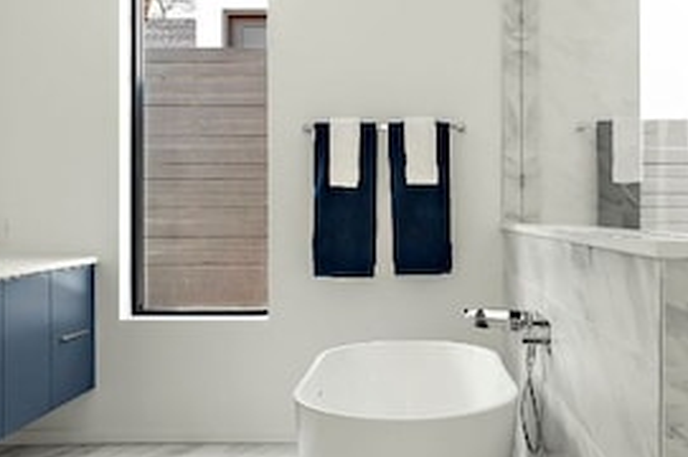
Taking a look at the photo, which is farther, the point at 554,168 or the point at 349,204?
the point at 349,204

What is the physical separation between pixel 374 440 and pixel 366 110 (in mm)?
1957

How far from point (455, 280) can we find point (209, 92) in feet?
4.46

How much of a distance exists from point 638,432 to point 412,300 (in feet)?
7.58

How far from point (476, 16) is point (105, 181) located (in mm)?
1694

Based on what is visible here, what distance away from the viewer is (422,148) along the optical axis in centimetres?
366

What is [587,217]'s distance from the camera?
2288 millimetres

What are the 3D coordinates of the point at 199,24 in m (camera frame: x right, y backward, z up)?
(-0.64, -4.10, 0.91)

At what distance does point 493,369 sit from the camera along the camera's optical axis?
2816 mm

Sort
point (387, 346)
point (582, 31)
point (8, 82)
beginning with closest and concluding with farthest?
point (582, 31) < point (387, 346) < point (8, 82)

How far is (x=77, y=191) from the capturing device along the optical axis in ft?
12.8

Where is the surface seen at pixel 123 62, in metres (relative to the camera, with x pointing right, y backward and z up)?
(-0.93, -3.94, 0.71)

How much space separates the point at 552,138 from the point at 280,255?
1399 mm

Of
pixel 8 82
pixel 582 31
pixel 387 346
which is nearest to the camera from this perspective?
pixel 582 31

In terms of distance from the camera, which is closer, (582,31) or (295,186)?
(582,31)

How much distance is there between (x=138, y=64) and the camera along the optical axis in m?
4.07

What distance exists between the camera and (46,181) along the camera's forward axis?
154 inches

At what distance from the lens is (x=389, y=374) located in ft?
10.7

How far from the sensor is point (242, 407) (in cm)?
386

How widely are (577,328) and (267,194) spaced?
2049 mm

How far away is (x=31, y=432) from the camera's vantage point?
3.90 meters

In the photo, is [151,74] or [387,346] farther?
[151,74]

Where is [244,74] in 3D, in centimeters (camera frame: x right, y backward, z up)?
(-43, -403, 68)
